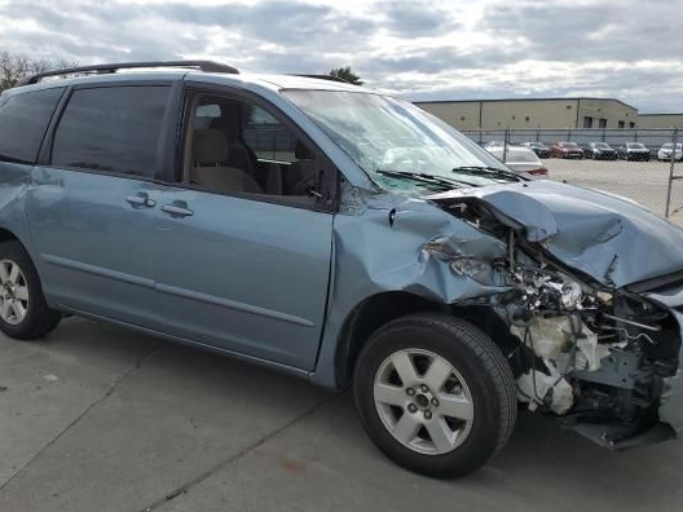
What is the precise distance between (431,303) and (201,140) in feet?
5.69

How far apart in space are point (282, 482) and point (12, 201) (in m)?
2.87

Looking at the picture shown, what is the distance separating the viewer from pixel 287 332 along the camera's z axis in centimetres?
351

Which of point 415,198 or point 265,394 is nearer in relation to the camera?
point 415,198

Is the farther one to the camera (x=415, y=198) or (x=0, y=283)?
(x=0, y=283)

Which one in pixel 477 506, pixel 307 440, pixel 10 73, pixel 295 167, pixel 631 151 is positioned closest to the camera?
pixel 477 506

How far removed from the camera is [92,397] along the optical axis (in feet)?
13.2

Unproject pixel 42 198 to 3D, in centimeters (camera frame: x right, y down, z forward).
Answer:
(-195, -37, 450)

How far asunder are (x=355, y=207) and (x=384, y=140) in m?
0.68

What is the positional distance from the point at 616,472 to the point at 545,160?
40.2 metres

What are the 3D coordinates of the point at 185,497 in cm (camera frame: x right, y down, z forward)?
(-68, 105, 299)

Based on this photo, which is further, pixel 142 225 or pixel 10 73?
pixel 10 73

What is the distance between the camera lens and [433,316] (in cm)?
313

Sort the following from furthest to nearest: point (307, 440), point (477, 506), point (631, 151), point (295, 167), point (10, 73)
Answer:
point (10, 73) > point (631, 151) > point (295, 167) > point (307, 440) > point (477, 506)

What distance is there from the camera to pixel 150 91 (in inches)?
163

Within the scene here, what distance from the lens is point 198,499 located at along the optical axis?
2973 millimetres

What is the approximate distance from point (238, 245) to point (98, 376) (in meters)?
1.49

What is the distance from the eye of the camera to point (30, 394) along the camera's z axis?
4.03m

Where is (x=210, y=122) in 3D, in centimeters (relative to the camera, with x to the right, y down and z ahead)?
(-80, -81, 420)

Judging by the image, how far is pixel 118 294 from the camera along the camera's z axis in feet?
13.8

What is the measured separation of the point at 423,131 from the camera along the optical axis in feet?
14.0

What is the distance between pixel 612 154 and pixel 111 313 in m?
47.1

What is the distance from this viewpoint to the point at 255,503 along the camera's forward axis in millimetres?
2958
